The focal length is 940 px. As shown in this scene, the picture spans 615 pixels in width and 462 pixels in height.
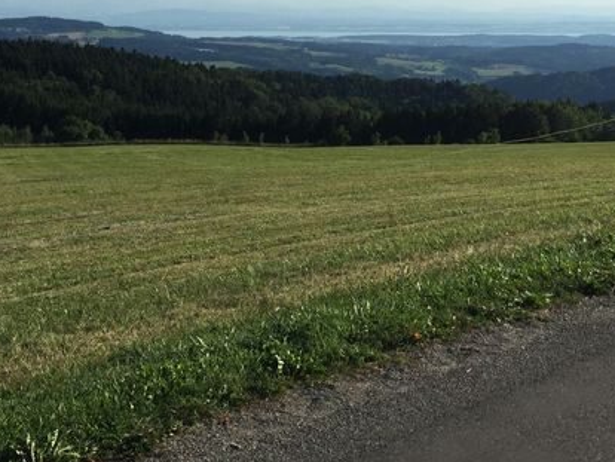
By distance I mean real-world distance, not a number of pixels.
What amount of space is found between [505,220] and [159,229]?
787 centimetres

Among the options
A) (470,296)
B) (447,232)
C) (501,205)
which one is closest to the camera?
(470,296)

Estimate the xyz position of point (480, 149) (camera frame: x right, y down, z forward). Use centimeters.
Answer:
(851, -404, 4616)

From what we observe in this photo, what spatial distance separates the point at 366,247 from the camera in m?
15.4

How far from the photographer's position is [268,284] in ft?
40.9

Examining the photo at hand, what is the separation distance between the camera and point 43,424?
5613 mm

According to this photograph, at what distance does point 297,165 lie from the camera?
43.5 m

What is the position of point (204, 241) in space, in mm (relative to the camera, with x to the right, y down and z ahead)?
(-2003, 189, 18314)

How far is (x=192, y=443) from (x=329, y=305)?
3315 millimetres

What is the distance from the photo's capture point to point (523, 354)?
6.94 metres

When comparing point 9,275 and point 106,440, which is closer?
point 106,440

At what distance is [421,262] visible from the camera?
13.2 meters

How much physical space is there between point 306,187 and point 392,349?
23.7 metres

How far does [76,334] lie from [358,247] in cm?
648

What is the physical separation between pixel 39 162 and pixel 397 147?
74.2 feet

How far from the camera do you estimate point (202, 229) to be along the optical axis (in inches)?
808

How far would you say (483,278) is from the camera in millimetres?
8889

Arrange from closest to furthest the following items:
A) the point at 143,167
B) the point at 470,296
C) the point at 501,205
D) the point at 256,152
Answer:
the point at 470,296
the point at 501,205
the point at 143,167
the point at 256,152

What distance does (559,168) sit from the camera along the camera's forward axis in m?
34.2

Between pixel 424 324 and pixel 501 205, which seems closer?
pixel 424 324

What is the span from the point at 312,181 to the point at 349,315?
25.4m

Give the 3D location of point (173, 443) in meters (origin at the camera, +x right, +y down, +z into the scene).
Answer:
(-0.77, 1.21, 5.52)

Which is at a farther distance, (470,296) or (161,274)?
(161,274)
